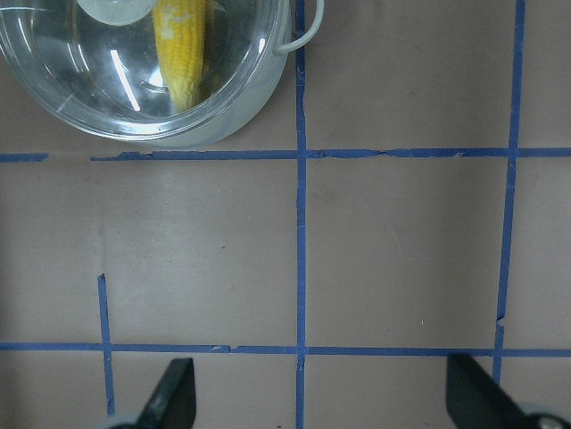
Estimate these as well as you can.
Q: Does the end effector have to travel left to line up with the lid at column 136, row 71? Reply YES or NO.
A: YES
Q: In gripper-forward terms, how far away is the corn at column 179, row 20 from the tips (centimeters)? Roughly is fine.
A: 23 centimeters
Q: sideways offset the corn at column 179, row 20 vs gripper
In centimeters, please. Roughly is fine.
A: left 11 centimeters
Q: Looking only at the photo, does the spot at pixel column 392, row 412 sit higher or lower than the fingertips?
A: lower
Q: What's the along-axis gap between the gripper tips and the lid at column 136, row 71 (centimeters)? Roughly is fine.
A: 29 centimeters
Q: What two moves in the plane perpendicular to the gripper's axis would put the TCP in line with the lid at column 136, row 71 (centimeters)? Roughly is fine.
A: left 17 centimeters; up 18 centimeters
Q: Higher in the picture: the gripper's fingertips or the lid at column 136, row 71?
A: the lid at column 136, row 71
